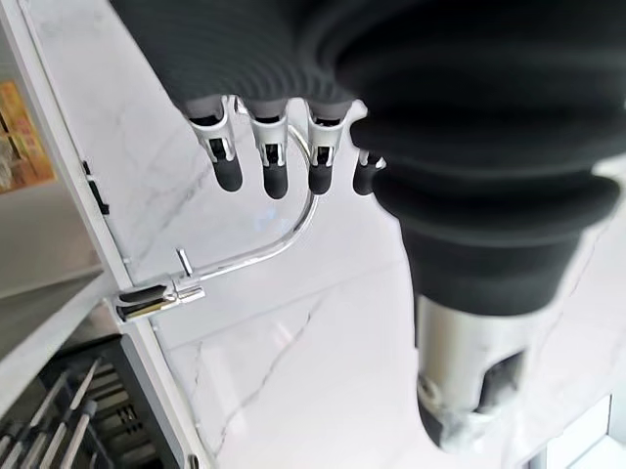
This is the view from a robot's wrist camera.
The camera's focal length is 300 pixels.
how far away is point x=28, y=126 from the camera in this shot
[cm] 34.1
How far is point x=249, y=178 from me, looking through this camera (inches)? 21.6
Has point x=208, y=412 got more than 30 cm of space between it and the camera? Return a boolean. True
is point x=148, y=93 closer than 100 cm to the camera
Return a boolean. True
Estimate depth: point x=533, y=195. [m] 0.052
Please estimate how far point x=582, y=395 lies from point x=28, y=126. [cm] 163.9
